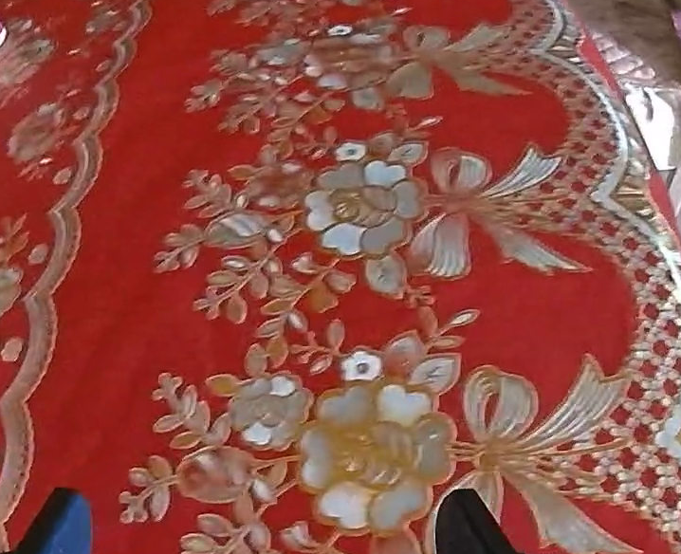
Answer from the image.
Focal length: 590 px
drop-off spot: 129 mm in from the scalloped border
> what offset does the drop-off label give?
the label gives 129 mm.
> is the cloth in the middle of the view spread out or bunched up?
spread out flat
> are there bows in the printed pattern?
yes, there are ribbon bows next to the flower bunches.
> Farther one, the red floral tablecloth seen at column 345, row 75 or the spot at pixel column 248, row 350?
red floral tablecloth seen at column 345, row 75
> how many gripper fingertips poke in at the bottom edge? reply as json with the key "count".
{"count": 2}
